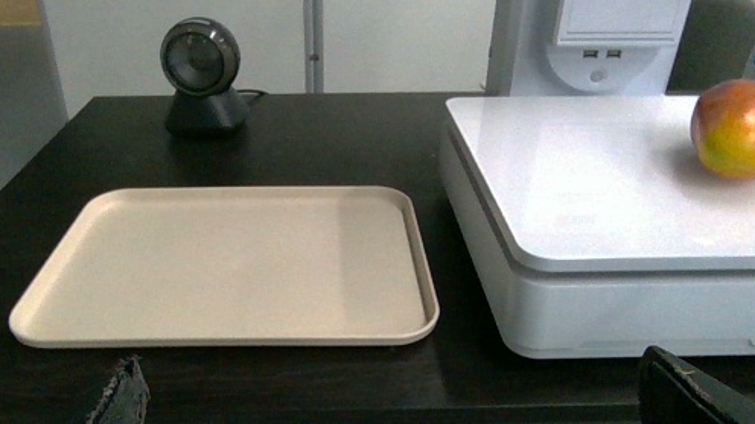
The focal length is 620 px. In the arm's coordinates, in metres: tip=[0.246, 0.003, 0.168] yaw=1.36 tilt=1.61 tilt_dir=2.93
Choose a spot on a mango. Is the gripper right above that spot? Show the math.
Mango: pixel (745, 126)
Where the gripper would land: below the picture
Gap right in the picture ≈ 0.263 m
Gap up in the picture ≈ 0.307 m
Picture right, in the arm's axes = (cos(yaw), sin(yaw)) = (cos(1.36), sin(1.36)) = (0.209, 0.978)
Picture up, in the arm's axes = (-sin(yaw), cos(yaw)) = (-0.978, 0.209)
Move = gap right × picture right + gap up × picture up = 0.263 × (0.209, 0.978) + 0.307 × (-0.978, 0.209) = (-0.245, 0.321) m
Goal = tip + move = (0.246, 0.003) + (-0.245, 0.321) = (0.001, 0.324) m
Distance to move = √((-0.245)² + 0.321²) = 0.404 m
Lined up (within 0.02 m)? 0.404 ≥ 0.02, so no
